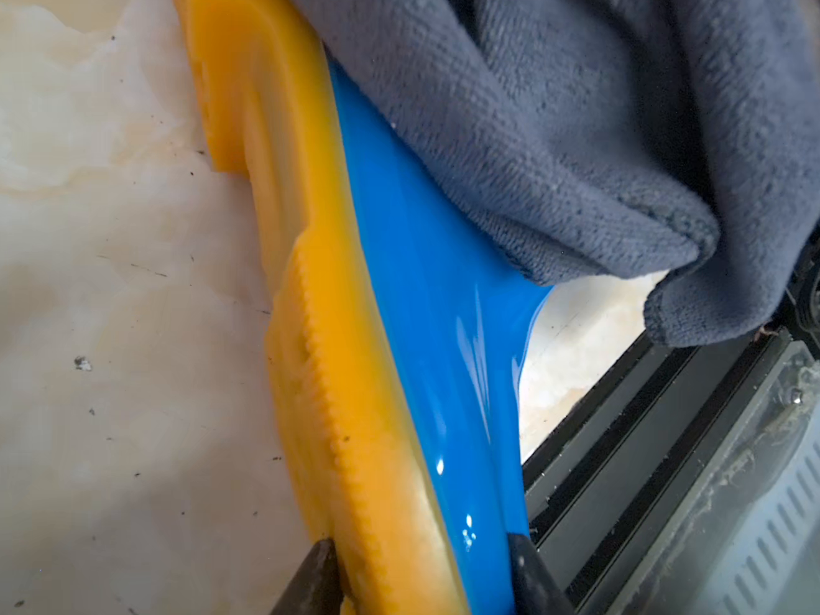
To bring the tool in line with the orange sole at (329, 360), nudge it left.
